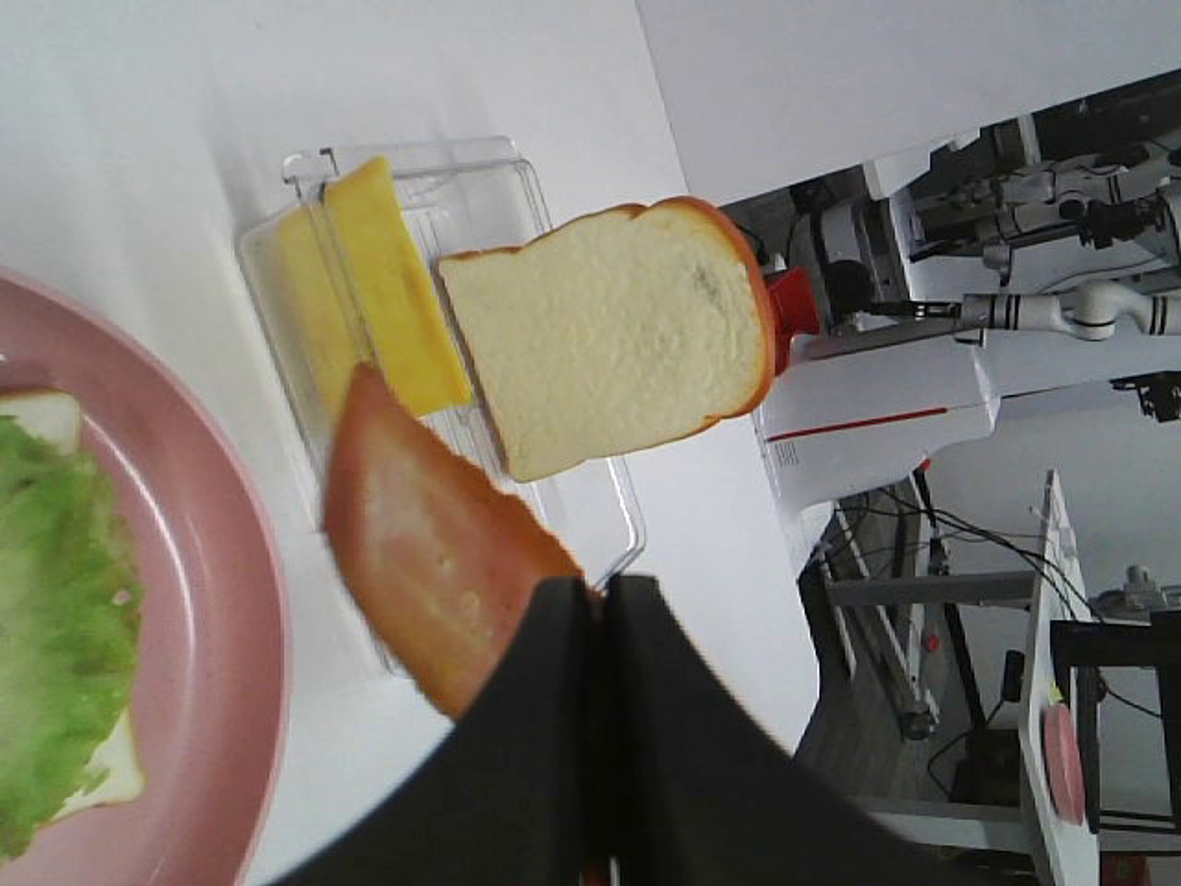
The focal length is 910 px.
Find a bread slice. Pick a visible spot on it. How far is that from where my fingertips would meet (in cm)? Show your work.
Where the fingertips would meet: at (586, 642), depth ≈ 12.1 cm
Bread slice: at (620, 333), depth ≈ 37.9 cm
Ahead = object depth - fingertip depth = 37.9 - 12.1 = 25.8 cm
Right of the fingertips ≈ 1.4 cm
Down from the fingertips ≈ -6.1 cm
Distance = √(ahead² + right² + down²) = √(25.8² + 1.4² + (-6.1)²) = 26.5 cm
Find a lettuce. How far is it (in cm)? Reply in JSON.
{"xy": [67, 571], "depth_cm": 22.4}
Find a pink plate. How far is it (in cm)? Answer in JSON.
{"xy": [1060, 742], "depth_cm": 161.7}
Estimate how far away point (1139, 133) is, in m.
2.253
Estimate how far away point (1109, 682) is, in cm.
224.8
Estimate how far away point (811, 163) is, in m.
0.627
